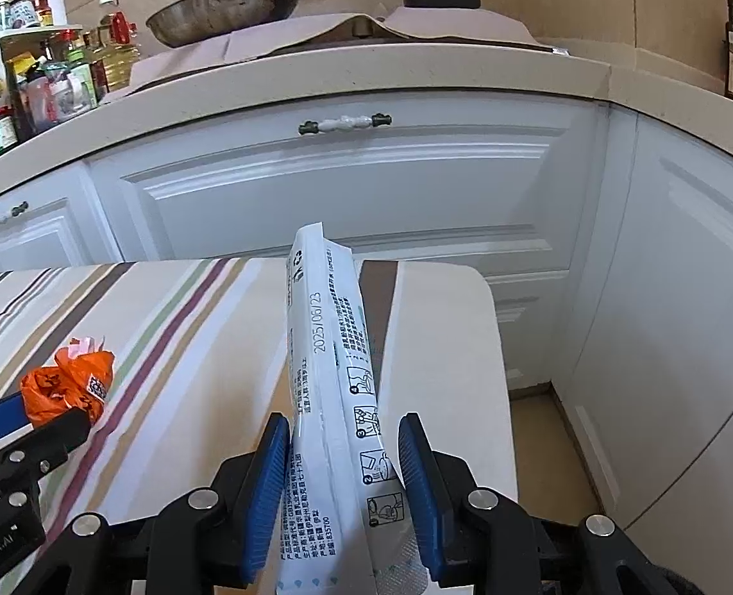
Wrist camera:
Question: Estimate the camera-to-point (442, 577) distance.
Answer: 6 cm.

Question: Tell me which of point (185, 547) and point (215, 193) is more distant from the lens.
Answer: Point (215, 193).

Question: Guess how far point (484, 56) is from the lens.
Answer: 43 cm.

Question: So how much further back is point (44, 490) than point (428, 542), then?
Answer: 9 cm.

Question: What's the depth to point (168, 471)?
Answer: 18 cm.

